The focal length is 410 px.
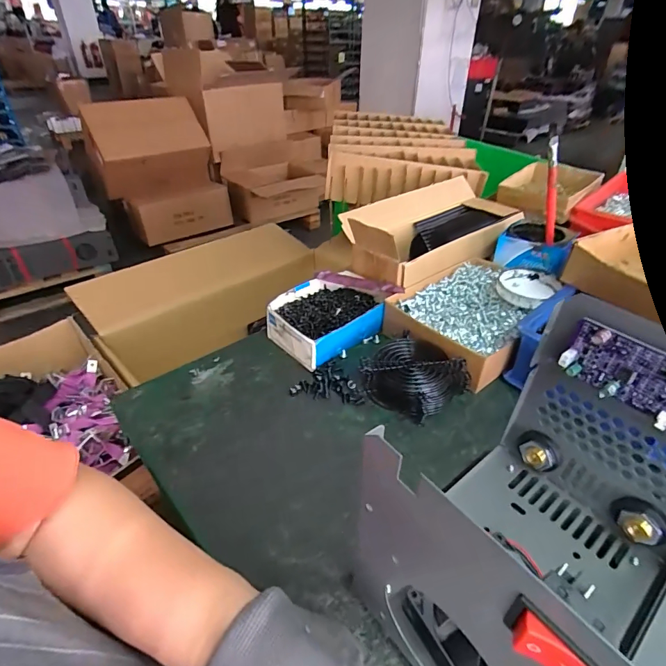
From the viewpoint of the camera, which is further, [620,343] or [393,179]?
[393,179]

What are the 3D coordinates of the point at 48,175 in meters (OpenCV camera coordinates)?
(-1.370, -0.758, 1.992)

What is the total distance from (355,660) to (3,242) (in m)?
2.119

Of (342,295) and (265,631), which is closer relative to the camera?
(265,631)

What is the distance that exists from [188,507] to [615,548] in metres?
0.365

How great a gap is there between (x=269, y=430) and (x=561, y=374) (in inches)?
11.36

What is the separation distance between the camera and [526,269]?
0.601m

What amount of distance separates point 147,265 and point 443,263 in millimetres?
636

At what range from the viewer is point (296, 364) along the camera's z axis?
0.529m

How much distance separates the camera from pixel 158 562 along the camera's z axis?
0.272m

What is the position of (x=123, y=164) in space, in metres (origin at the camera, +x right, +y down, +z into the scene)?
(-1.018, -0.819, 2.012)

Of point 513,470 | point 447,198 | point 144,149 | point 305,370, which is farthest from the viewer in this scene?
point 144,149

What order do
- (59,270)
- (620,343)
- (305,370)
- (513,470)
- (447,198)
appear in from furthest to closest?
(59,270) > (447,198) > (305,370) > (513,470) > (620,343)

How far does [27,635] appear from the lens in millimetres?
197

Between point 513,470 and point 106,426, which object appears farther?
point 106,426

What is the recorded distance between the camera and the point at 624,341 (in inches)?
10.91

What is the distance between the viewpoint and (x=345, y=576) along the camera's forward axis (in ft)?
1.083

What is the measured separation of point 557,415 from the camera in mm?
360

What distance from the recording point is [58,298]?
1.948 metres

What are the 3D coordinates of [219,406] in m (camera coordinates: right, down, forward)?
(-0.131, 0.084, 0.476)

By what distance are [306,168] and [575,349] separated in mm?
2637

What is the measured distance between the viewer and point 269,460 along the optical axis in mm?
420

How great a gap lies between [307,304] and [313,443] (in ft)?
0.739
